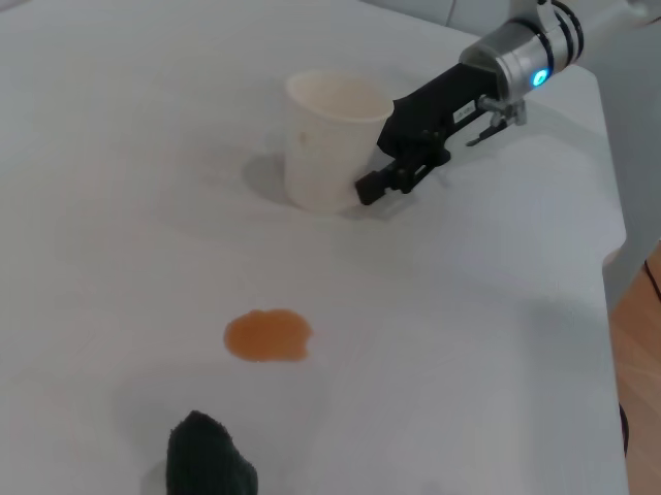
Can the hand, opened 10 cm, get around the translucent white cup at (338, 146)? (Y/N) Y
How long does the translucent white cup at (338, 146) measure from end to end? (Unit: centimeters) 9.5 cm
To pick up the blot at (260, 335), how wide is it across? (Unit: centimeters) 4.7 cm
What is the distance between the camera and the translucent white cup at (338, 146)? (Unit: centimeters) 39.9 cm
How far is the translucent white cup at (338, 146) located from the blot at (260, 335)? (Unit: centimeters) 13.3 cm
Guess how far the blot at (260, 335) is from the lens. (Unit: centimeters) 34.3 cm
